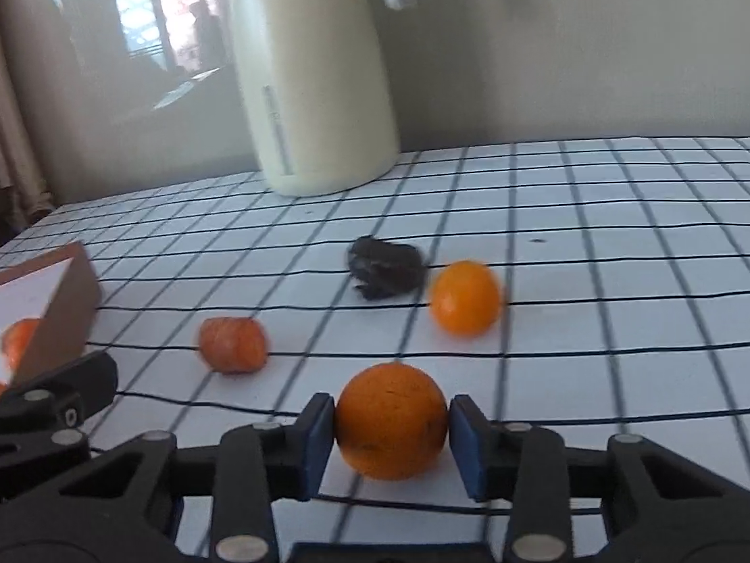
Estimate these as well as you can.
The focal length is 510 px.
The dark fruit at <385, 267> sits 25.7 cm from the camera.
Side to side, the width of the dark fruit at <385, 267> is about 3.9 cm.
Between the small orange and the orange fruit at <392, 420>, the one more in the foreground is the orange fruit.
